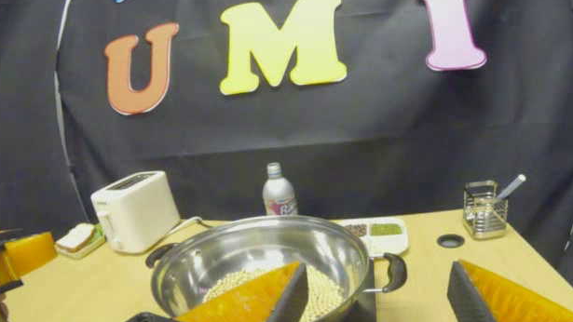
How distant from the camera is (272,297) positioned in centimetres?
11.9

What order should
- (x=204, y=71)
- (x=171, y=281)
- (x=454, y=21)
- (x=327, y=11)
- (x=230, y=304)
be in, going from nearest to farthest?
(x=230, y=304), (x=171, y=281), (x=454, y=21), (x=327, y=11), (x=204, y=71)

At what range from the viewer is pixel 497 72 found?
0.62 metres

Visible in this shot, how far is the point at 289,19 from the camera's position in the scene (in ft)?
2.58

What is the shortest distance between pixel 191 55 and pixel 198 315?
910mm

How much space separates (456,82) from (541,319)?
766 mm

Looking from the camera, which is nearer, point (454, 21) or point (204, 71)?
point (454, 21)

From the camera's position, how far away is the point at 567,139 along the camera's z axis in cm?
56.9

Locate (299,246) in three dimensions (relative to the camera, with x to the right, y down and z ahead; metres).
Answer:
(0.014, 0.144, 0.434)

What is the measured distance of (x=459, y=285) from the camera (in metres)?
0.11

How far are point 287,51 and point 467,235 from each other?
2.314ft

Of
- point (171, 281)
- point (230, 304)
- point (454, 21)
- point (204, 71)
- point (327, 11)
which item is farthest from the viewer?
point (204, 71)

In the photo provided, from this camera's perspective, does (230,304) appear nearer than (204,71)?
Yes

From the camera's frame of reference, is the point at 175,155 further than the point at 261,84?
Yes

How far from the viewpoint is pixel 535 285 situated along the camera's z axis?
11.22 inches

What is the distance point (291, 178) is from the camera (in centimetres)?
86.2

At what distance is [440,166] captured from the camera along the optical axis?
0.73 metres

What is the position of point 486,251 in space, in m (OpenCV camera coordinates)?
(0.339, 0.191, 0.420)

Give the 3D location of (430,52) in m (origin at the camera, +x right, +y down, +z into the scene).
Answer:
(0.365, -0.330, 0.676)

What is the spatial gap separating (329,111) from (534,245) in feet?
2.67

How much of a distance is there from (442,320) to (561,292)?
183 mm

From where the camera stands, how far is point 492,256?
0.40 meters

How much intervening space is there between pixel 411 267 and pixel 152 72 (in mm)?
953
